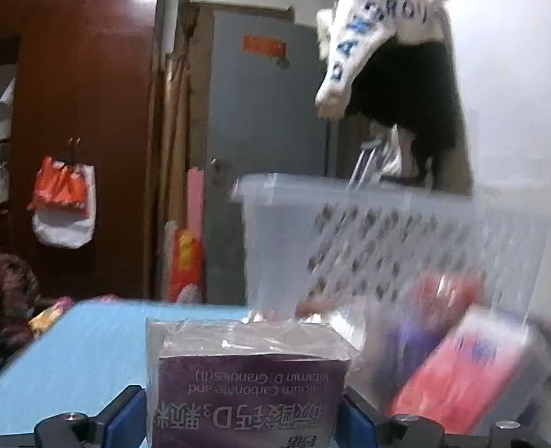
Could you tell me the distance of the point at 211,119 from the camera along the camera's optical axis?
108.56 inches

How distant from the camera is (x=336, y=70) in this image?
1.33m

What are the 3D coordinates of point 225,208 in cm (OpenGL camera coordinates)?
(-30.2, 9.4, -281.2)

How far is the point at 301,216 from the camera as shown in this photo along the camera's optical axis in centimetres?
31.4

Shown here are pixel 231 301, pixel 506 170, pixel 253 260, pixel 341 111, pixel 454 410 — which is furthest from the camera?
pixel 231 301

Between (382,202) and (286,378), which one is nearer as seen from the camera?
(286,378)

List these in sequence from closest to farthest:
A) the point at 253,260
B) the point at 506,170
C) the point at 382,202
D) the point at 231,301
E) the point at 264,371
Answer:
the point at 264,371
the point at 382,202
the point at 253,260
the point at 506,170
the point at 231,301

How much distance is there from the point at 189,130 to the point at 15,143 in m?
1.09

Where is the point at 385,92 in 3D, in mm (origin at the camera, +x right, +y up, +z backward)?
(349, 419, -1379)

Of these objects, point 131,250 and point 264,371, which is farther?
point 131,250

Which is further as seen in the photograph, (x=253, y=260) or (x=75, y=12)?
(x=75, y=12)

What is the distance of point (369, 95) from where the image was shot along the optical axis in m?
1.37

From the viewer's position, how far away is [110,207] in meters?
2.35

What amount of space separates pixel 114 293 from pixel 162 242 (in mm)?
420

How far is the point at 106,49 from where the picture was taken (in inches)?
90.56

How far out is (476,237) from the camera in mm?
333

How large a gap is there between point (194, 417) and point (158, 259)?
8.434 feet

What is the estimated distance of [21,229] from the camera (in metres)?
2.26

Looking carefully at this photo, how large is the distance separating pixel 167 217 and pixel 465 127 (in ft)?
6.00

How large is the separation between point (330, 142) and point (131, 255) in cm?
146.0

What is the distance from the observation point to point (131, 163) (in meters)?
2.36

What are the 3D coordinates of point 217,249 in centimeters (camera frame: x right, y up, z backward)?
(-35.6, -15.6, -280.3)

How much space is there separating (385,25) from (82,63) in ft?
5.63
